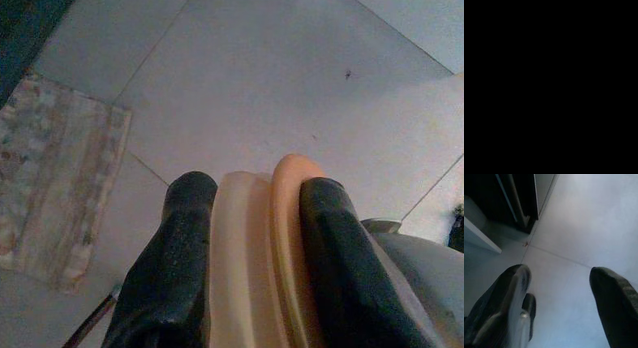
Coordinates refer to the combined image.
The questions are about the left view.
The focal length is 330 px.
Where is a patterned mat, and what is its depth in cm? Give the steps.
Position in the image: (41, 172)
Edge pixels: (9, 269), (73, 89)
Size in pixels = √((73 - 9)² + (269 - 89)²) = 191 px
Physical size ≈ 42.8 cm
Distance = focal length × physical size / size in pixels = 330 × 42.8 / 191 = 73.9 cm
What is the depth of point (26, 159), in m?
0.709
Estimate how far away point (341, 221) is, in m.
0.072
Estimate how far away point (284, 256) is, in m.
0.073
